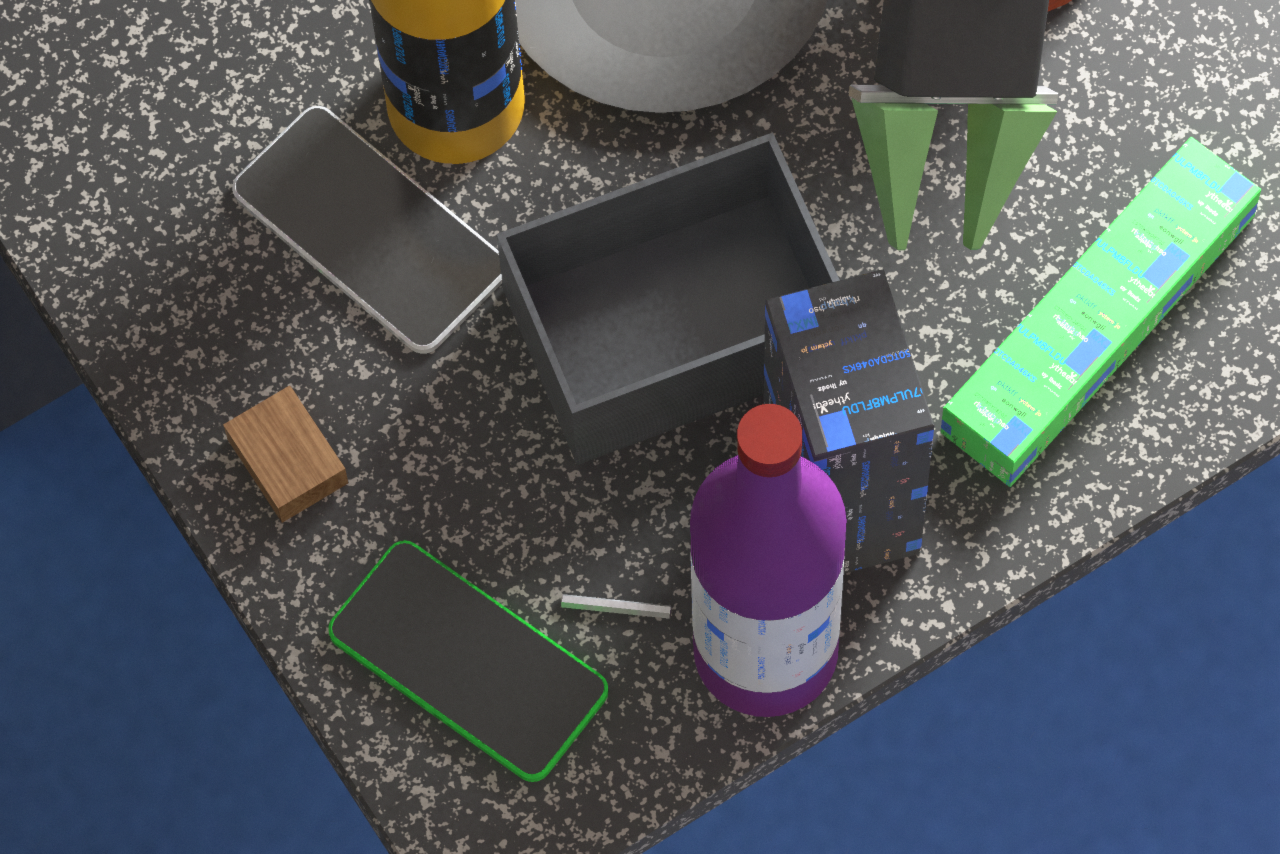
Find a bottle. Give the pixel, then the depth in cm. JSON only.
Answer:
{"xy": [767, 571], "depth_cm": 217.0}

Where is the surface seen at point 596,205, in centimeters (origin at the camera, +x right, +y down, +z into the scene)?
(-2.3, -11.7, 238.6)

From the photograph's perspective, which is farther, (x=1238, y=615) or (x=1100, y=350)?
(x=1238, y=615)

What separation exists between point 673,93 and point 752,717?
357mm

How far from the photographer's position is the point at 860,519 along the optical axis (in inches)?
91.04

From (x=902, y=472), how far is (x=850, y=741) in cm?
106.9

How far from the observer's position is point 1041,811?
3291mm

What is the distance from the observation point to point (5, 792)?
10.868 feet

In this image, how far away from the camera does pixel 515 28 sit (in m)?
2.396

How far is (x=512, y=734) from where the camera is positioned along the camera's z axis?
7.692 ft

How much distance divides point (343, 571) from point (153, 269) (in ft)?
0.676

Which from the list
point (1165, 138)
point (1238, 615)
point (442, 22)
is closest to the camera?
point (442, 22)

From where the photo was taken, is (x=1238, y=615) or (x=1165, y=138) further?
(x=1238, y=615)

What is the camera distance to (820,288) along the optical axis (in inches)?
88.44

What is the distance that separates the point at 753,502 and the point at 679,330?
0.315 metres

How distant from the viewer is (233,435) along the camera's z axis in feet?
7.860

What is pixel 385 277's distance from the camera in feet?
8.015

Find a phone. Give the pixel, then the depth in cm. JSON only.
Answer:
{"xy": [468, 660], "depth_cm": 236.0}

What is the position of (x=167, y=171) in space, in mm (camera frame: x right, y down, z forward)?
(-259, -140, 2478)
